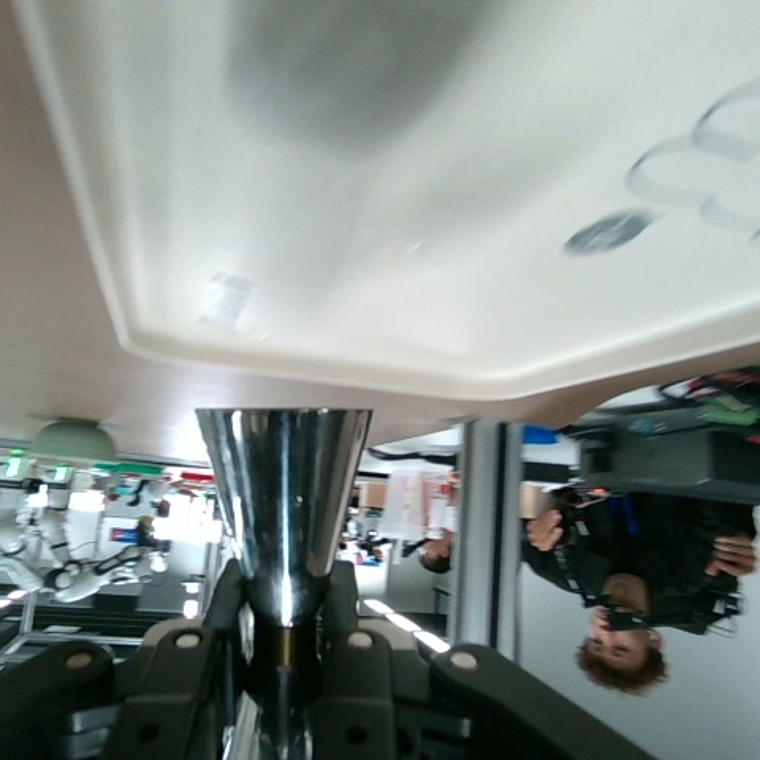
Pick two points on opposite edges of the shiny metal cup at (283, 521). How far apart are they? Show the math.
Actual size: about 4.6 cm
Opposite edges: (283, 410), (283, 626)
Size in the image = 626 - 410 = 216 px
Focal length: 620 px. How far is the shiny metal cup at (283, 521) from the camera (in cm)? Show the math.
Depth = focal length * actual size / size in the image = 620 * 4.6 / 216 = 13.2 cm
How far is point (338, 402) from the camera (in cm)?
48.9
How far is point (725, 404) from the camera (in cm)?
37.0
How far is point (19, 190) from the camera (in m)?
0.182
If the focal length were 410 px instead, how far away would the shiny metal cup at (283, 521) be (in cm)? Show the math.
Depth = focal length * actual size / size in the image = 410 * 4.6 / 216 = 8.7 cm
